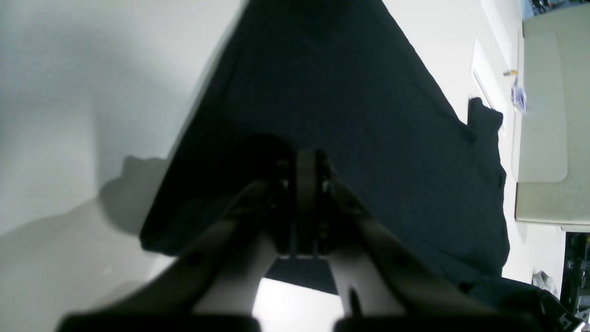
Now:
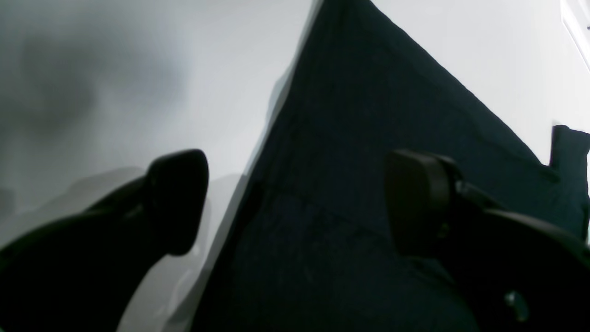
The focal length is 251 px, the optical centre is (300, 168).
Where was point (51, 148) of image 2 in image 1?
out of view
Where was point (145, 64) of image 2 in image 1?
out of view
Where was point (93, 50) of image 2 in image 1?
out of view
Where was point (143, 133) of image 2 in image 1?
out of view
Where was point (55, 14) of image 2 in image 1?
out of view
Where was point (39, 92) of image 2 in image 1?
out of view
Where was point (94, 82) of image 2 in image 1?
out of view
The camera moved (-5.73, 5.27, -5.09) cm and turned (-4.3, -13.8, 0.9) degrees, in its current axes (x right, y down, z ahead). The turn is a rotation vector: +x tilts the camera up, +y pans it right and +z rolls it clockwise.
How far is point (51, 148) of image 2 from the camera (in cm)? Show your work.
Same point in image 1: out of view, so can't triangulate
Depth by eye ≈ 15.4 cm
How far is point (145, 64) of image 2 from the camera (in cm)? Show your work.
Same point in image 1: out of view, so can't triangulate
Depth by eye ≈ 17.4 cm
